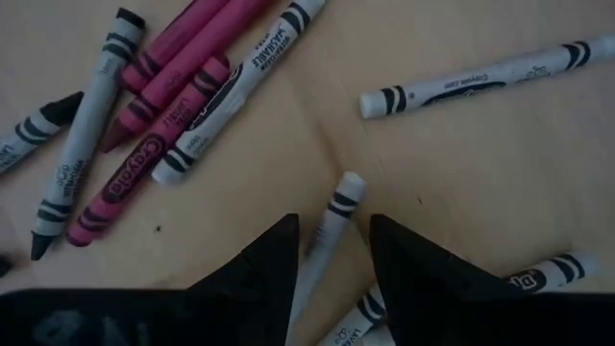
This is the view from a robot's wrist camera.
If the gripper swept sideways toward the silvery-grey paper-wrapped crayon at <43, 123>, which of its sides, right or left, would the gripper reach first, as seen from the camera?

right

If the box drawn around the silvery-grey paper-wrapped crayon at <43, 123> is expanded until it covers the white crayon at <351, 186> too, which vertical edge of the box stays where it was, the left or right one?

left

